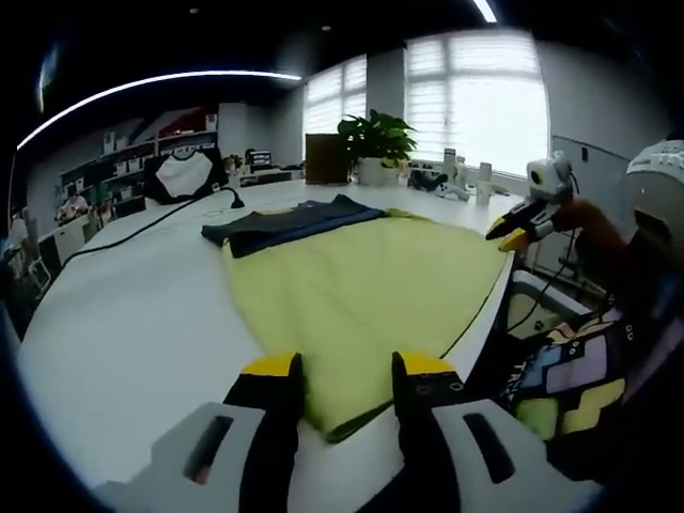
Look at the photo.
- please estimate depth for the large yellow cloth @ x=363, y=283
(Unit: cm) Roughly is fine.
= 20
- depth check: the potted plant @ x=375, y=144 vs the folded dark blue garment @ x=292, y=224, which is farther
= potted plant
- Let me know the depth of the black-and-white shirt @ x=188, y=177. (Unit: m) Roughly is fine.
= 0.87
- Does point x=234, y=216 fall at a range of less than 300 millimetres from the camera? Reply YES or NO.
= NO.
